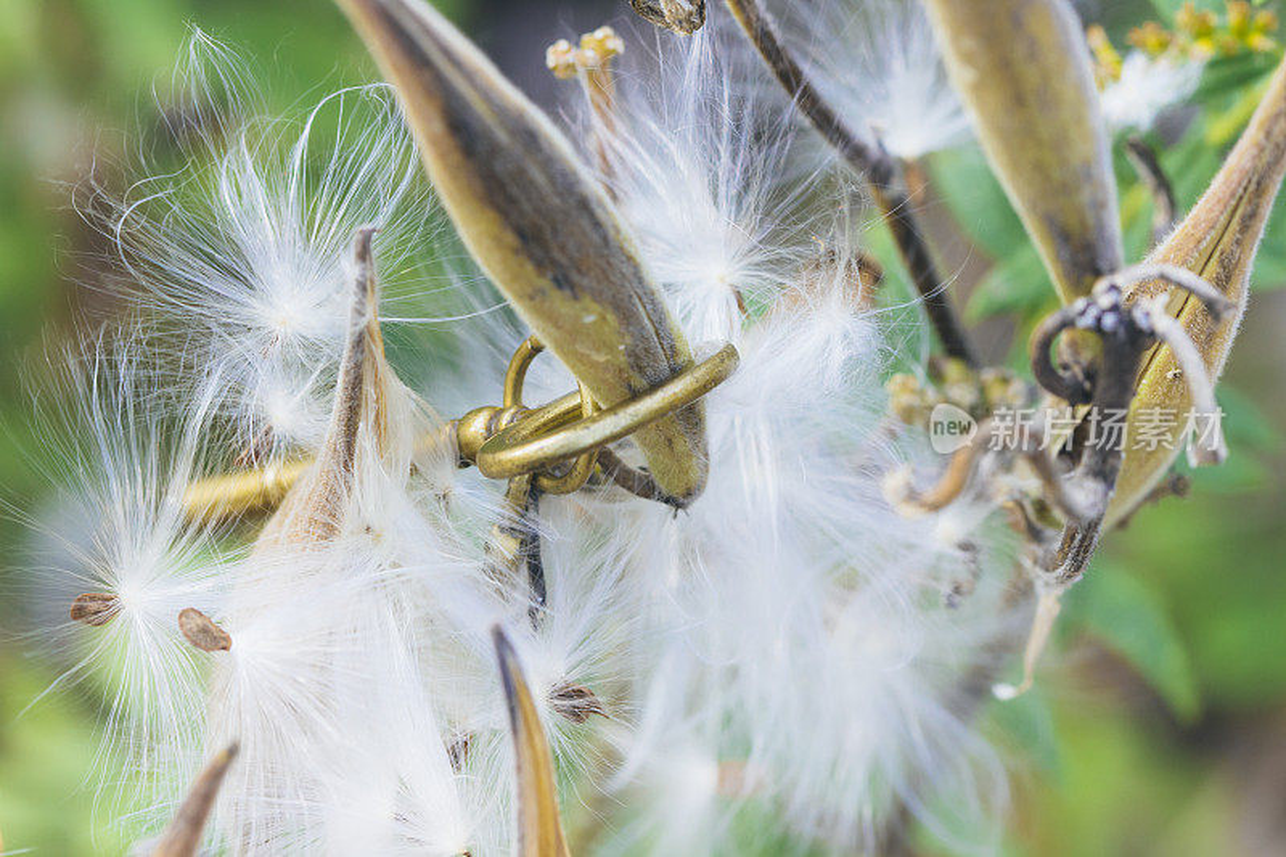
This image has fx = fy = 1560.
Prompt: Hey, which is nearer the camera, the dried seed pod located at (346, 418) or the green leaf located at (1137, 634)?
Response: the dried seed pod

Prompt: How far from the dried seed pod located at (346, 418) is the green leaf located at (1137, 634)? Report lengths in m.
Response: about 0.20 metres

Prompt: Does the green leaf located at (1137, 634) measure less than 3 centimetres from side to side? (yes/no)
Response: yes

